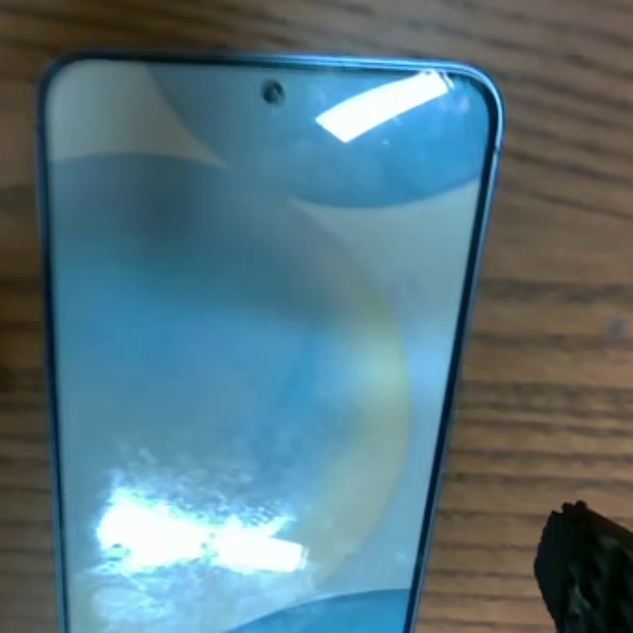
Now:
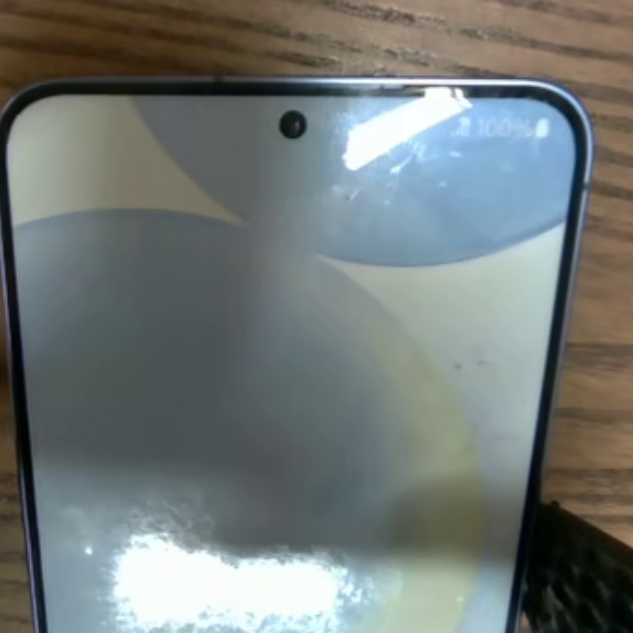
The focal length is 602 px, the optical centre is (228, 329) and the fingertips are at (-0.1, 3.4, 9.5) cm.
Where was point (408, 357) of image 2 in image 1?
[356, 280]
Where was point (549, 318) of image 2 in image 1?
[466, 254]
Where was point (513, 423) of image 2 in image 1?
[436, 335]
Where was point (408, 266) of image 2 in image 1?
[358, 208]
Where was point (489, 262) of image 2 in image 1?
[420, 207]
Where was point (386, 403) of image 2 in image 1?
[337, 316]
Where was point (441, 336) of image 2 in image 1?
[381, 265]
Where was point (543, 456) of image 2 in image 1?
[460, 363]
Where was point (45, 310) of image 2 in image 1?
[73, 233]
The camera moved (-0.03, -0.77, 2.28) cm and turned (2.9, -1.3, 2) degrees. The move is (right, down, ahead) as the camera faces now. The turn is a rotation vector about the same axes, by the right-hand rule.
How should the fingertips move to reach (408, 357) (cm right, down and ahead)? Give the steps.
In image 1: (356, 280)
Lens distortion: small
With the camera's turn undone = (356, 280) rotated by (-2.9, 1.3, -2) degrees = (369, 306)
Parallax in y = 306 − 357 = -51 px
Pixels from centre = 306 − 329 = -23 px
Depth = (focal length × move down − pixels from centre × move ahead) ÷ parallax = (602 × (-0.77) − (-23) × 2.28) ÷ (-51) = (-463.54 − (-52.44)) ÷ (-51) = -411.1 ÷ (-51) = 8.1 cm
Right of the camera = (x − centre x) × depth ÷ focal length = (408 − 228) × 8.1 ÷ 602 = 2.4 cm
Down from the camera = (y − centre y) × depth ÷ focal length = (357 − 329) × 8.1 ÷ 602 = 0.4 cm
From the fingertips = (right, down, depth) − fingertips = (2.4, 0.4, 8.1) − (-0.1, 3.4, 9.5) = (2.5, -3.0, -1.4) cm
If I closed now, would that point be between the fingertips? no
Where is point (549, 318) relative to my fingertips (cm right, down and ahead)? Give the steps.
In image 1: (466, 254)
Lens distortion: small
With the camera's turn undone = (466, 254) rotated by (-2.9, 1.3, -2) degrees = (478, 276)
Parallax in x = 478 − 549 = -71 px
Pixels from centre = 478 − 228 = 250 px
Depth = (focal length × move right − pixels from centre × move ahead) ÷ parallax = (602 × (-0.03) − 250 × 2.28) ÷ (-71) = (-18.06 − 570) ÷ (-71) = -588.06 ÷ (-71) = 8.3 cm
Right of the camera = (x − centre x) × depth ÷ focal length = (549 − 228) × 8.3 ÷ 602 = 4.4 cm
Down from the camera = (y − centre y) × depth ÷ focal length = (318 − 329) × 8.3 ÷ 602 = -0.2 cm
From the fingertips = (right, down, depth) − fingertips = (4.4, -0.2, 8.3) − (-0.1, 3.4, 9.5) = (4.5, -3.6, -1.2) cm
If I closed now, would that point be between the fingertips? no
